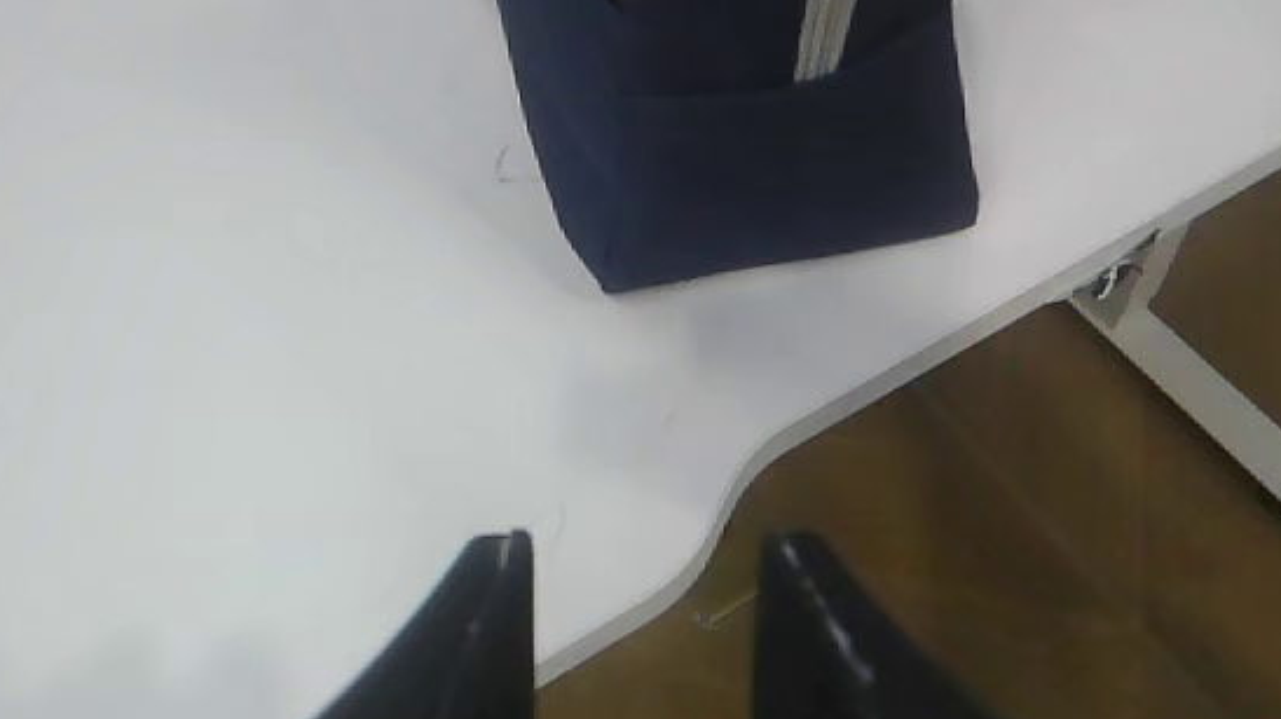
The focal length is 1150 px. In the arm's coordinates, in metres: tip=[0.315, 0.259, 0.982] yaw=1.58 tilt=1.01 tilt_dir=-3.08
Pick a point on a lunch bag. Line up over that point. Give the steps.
Lunch bag: pixel (741, 50)
Going straight down, the gripper lands: below the picture
Offset right in the picture ≈ 0.020 m
Offset up in the picture ≈ 0.200 m
Picture right, in the arm's axes = (cos(yaw), sin(yaw)) = (cos(1.58), sin(1.58)) = (-0.009, 1.000)
Picture up, in the arm's axes = (-sin(yaw), cos(yaw)) = (-1.000, -0.009)
Move = offset right × picture right + offset up × picture up = 0.020 × (-0.009, 1.000) + 0.200 × (-1.000, -0.009) = (-0.200, 0.018) m
Target = tip + move = (0.315, 0.259) + (-0.200, 0.018) = (0.115, 0.277) m
Distance to move = √((-0.200)² + 0.018²) = 0.201 m
Already lined up (within 0.02 m)? 0.201 ≥ 0.02, so no
